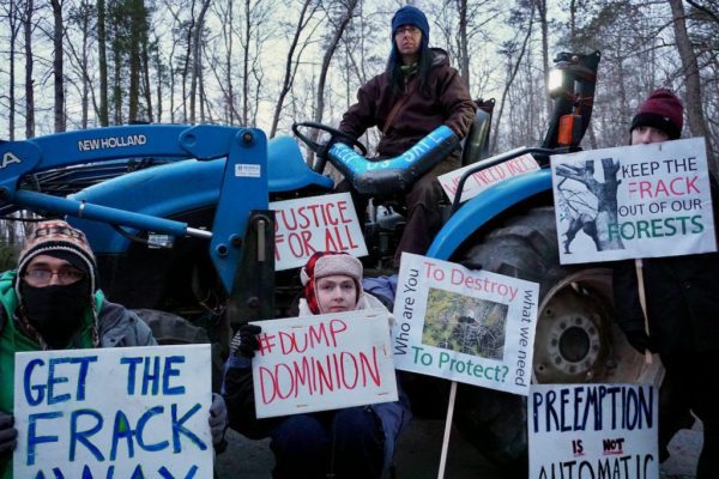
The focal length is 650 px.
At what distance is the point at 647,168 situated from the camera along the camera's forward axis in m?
2.90

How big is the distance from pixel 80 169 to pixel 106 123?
48.4 feet

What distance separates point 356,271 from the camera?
2.64m

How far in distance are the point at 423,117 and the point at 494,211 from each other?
2.88 ft

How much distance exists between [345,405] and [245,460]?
3.83 feet

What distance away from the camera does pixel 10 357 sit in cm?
216

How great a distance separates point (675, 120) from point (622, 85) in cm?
3083

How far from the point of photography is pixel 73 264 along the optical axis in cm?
215

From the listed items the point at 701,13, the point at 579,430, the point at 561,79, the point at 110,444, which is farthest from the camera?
the point at 701,13

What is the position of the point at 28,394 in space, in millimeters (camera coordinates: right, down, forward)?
(-1040, 487, 2033)

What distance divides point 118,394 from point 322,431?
0.77 m

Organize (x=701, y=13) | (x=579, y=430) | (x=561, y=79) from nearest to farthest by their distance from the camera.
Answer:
1. (x=579, y=430)
2. (x=561, y=79)
3. (x=701, y=13)

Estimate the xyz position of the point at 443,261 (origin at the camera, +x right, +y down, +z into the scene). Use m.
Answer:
(0.37, 0.10, 2.85)

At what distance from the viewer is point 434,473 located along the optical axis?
3.24m

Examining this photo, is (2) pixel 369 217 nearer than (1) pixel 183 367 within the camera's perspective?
No

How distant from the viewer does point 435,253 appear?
9.84 ft

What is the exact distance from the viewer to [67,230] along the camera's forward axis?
7.32ft

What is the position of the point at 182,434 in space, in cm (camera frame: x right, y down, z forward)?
(-59, 65, 215)

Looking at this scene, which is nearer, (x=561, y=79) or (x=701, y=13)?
(x=561, y=79)

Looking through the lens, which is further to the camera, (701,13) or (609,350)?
(701,13)

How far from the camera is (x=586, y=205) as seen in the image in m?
2.98

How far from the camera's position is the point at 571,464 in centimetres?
283

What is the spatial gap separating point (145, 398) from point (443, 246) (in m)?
1.48
